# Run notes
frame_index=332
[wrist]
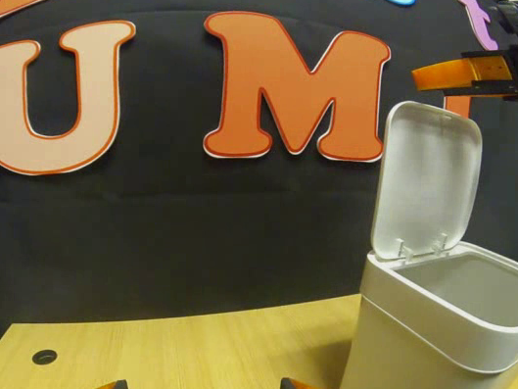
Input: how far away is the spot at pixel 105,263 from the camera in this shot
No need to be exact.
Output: ~51 cm.
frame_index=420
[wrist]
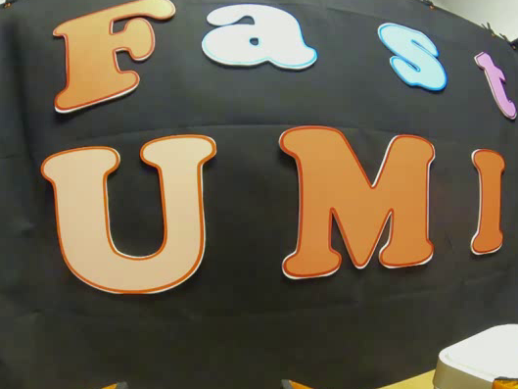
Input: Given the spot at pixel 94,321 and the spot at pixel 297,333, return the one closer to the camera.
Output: The spot at pixel 94,321.
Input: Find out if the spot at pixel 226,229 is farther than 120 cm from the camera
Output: No.
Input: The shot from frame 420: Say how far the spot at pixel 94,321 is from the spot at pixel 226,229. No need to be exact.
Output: ~31 cm.
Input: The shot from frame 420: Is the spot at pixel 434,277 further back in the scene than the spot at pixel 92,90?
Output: Yes.
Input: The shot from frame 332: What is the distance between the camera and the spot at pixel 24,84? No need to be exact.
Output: ~38 cm.
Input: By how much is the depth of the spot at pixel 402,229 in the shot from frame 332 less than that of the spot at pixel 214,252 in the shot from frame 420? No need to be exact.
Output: 18 cm.
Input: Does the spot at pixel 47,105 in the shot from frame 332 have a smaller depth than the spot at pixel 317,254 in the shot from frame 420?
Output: Yes.
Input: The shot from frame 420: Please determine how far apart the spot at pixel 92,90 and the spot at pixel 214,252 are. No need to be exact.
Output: ~43 cm.
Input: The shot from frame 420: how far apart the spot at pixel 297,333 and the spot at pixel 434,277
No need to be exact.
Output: ~38 cm.
